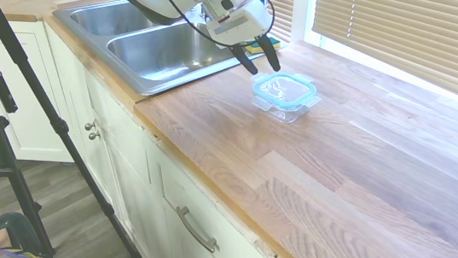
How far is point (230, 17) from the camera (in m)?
0.761
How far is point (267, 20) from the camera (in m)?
0.720
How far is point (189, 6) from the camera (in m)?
0.679
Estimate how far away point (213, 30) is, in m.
0.845
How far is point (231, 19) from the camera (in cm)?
76.8
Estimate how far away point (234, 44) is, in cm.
83.8
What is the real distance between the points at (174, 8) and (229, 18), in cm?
14.2
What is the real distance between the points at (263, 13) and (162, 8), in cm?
21.3
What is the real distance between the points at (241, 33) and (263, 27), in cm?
7.5
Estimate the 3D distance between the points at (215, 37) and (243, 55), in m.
0.086
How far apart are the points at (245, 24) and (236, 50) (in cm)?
11.4
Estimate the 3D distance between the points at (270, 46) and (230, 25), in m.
0.107
